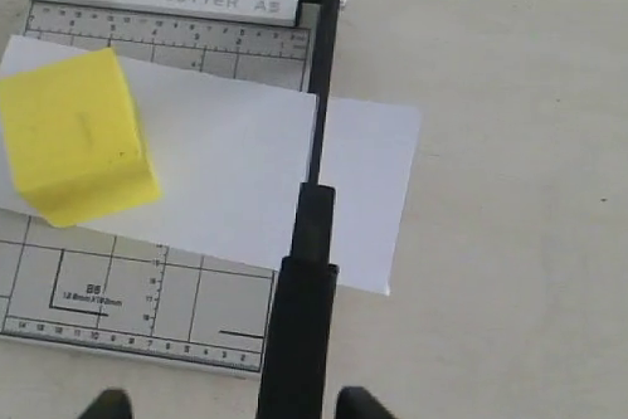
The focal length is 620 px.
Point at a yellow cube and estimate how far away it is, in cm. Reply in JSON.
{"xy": [79, 164], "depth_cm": 29.3}
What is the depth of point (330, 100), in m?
0.395
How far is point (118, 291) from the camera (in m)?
0.339
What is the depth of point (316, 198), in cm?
23.7
